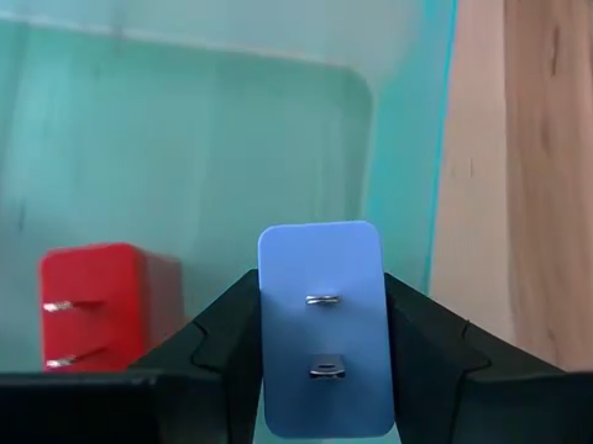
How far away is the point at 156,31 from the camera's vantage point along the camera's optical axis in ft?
0.607

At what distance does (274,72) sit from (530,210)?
0.425ft

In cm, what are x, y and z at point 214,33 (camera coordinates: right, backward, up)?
(-3.8, -18.5, 8.8)

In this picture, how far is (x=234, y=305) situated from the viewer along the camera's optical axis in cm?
8.2

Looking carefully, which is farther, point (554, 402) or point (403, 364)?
point (403, 364)

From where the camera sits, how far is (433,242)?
0.173m

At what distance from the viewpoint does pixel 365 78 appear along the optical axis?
7.26 inches

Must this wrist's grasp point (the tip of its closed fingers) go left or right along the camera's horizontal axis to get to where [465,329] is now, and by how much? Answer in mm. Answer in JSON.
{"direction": "right", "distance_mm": 22}

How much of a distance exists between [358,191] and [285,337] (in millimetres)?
103

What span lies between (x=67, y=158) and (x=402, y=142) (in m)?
0.150

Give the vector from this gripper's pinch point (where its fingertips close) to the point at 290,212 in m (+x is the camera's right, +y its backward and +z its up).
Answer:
(-0.010, -0.064, 0.024)

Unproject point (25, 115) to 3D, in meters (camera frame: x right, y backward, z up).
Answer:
(-0.123, -0.178, 0.049)

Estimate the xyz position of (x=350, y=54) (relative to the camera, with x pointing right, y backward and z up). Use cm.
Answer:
(2.5, -18.6, 7.8)

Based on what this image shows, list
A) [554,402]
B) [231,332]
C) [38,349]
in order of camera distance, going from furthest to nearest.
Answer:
[38,349]
[231,332]
[554,402]

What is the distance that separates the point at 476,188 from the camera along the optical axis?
0.582 ft

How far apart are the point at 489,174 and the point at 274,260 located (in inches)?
5.14

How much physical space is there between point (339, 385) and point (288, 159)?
0.370 ft

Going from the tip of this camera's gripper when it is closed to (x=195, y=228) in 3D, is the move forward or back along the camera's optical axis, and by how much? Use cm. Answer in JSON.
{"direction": "forward", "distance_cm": 6.2}

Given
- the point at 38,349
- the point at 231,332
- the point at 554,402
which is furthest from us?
the point at 38,349

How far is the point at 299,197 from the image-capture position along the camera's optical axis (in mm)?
175

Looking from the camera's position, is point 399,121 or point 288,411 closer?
point 288,411

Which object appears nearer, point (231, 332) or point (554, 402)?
point (554, 402)

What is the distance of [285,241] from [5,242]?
0.146m

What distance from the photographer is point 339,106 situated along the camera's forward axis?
0.182 m

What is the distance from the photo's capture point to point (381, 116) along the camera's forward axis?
18.2cm

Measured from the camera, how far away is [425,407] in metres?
0.072

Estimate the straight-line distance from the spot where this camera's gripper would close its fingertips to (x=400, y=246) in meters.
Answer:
0.074
